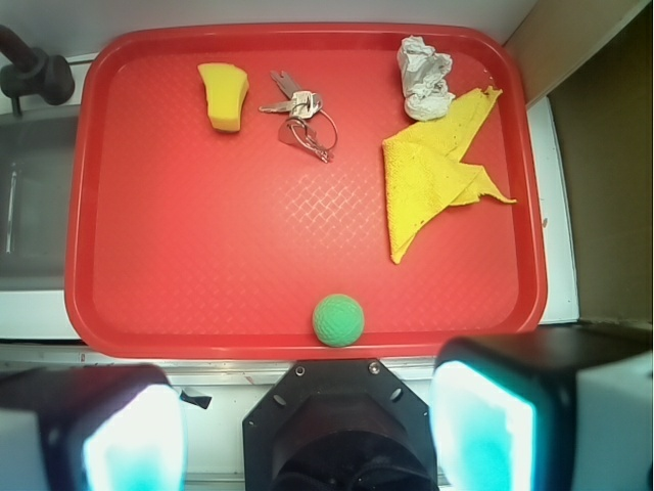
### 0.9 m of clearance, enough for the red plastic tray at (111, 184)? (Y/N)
Y.

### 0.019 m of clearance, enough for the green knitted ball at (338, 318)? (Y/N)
N.

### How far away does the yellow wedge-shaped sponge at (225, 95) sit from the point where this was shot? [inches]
Roughly 11.3 in.

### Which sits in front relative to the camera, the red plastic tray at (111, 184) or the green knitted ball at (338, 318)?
The green knitted ball.

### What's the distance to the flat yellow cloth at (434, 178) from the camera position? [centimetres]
Roughly 28.6 cm.

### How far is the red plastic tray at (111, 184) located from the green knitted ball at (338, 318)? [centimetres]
Roughly 23.3 cm.

